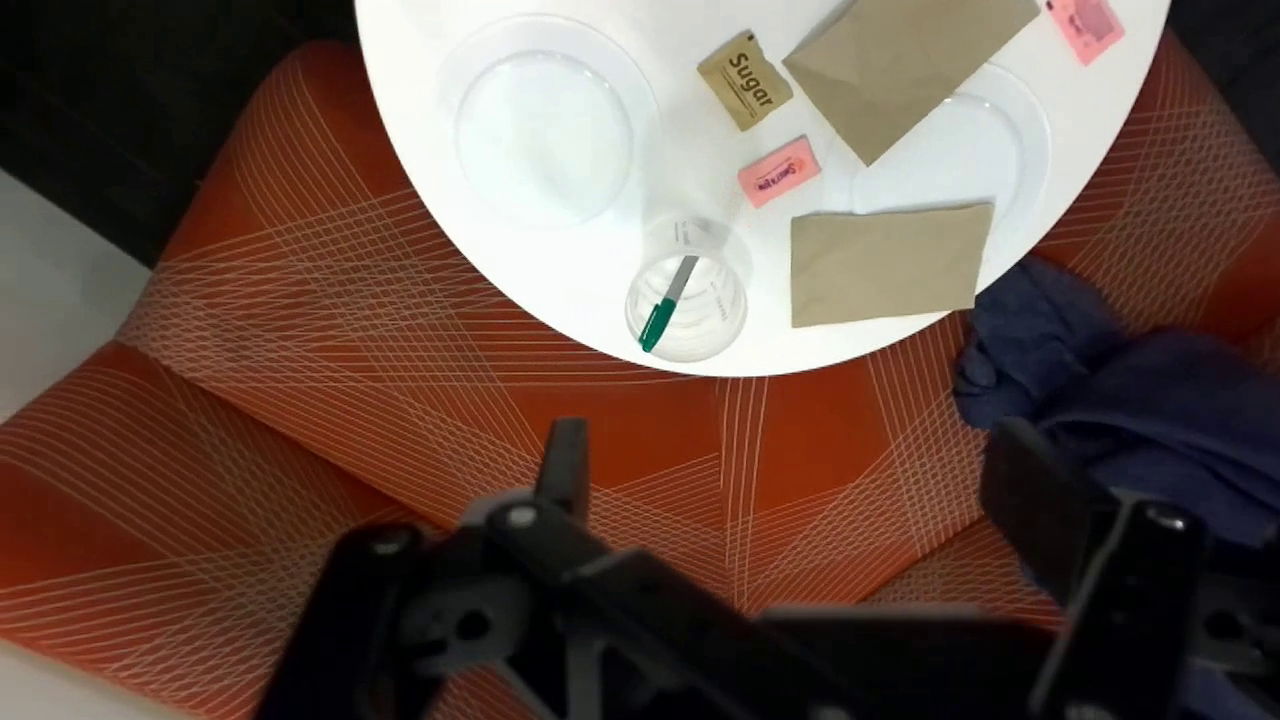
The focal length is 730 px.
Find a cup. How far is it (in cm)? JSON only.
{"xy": [708, 316], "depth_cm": 62.9}
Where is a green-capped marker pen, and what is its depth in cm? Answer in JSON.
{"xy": [660, 316], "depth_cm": 58.4}
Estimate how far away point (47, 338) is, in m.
1.069
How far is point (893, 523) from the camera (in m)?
1.189
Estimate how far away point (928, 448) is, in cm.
111.9
